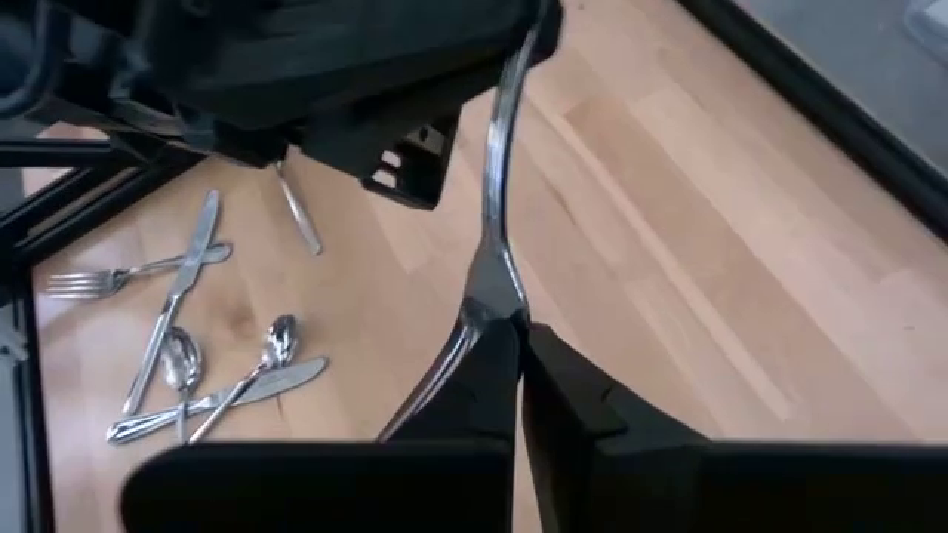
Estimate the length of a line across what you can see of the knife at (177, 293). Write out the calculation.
Physical size ~ 22.2 cm
Edges: (130, 413), (218, 193)
Size in the image = sqrt((218 - 130)**2 + (413 - 193)**2) = 237 px
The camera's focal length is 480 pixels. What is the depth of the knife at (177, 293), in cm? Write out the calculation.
Depth = focal length * physical size / size in the image = 480 * 22.2 / 237 = 45.0 cm
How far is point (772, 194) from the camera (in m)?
0.357
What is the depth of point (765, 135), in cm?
37.3
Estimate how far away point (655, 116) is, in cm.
40.2
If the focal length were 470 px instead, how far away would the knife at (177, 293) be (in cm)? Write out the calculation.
Depth = focal length * physical size / size in the image = 470 * 22.2 / 237 = 44.0 cm
